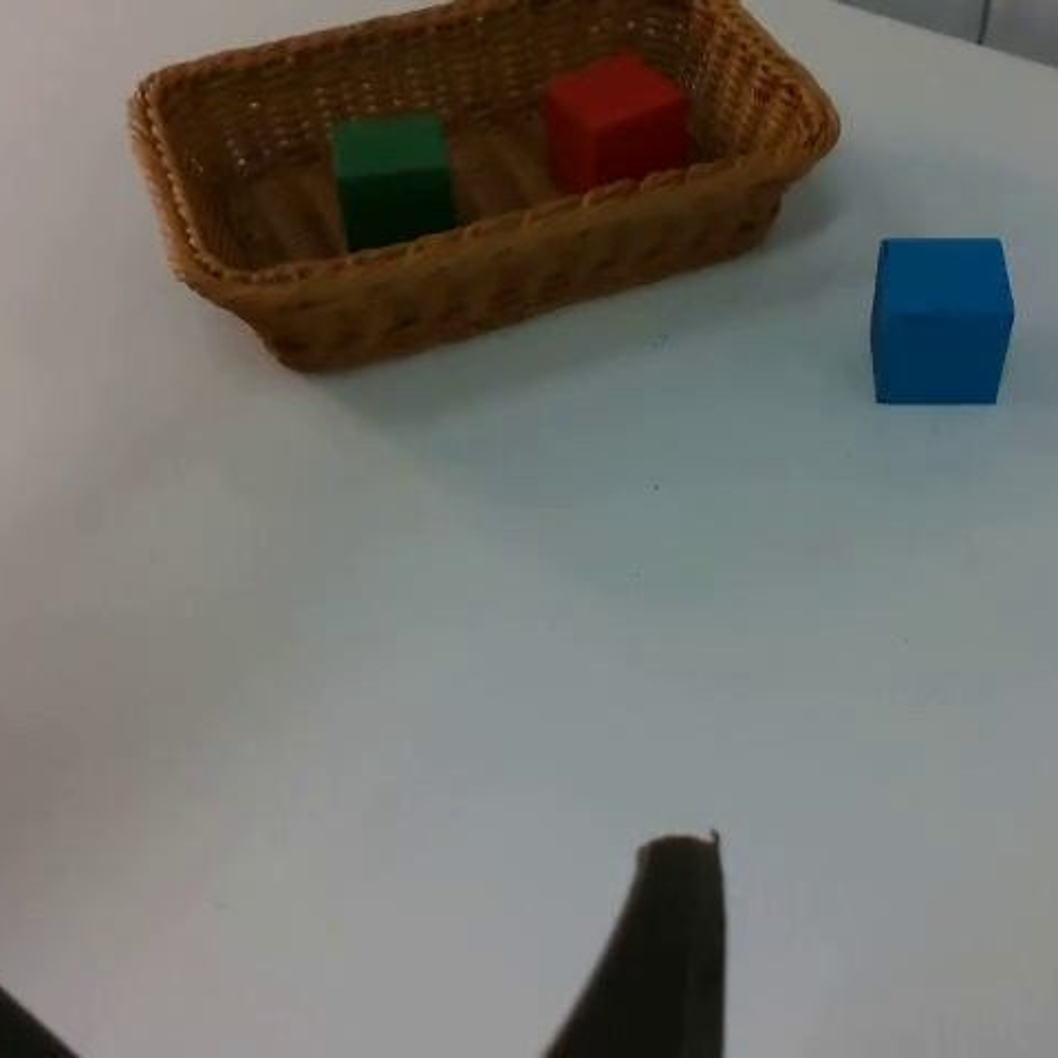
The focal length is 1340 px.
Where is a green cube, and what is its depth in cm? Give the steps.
Location: (391, 159)
Endpoints: (337, 187), (451, 171)
Size in the image = sqrt((451 - 337)^2 + (187 - 171)^2) = 115 px
Real size: about 4.8 cm
Depth = focal length * real size / size in the image = 1340 * 4.8 / 115 = 55.9 cm
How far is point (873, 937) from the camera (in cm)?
41.0
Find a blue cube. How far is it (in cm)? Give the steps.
Location: (944, 307)
Endpoints: (942, 239), (942, 402)
Size in the image = 402 - 239 = 163 px
Real size: about 6.6 cm
Depth = focal length * real size / size in the image = 1340 * 6.6 / 163 = 54.3 cm
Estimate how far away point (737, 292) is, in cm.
61.7
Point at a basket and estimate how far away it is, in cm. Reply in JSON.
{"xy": [230, 131], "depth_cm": 65.1}
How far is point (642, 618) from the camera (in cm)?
49.4
